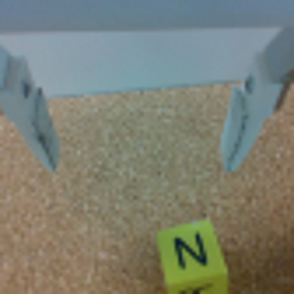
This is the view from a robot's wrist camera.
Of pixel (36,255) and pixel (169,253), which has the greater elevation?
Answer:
Pixel (169,253).
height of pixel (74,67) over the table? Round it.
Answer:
About 0.03 m.
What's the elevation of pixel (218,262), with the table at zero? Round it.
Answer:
About 0.03 m.
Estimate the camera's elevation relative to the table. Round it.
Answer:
About 0.23 m.
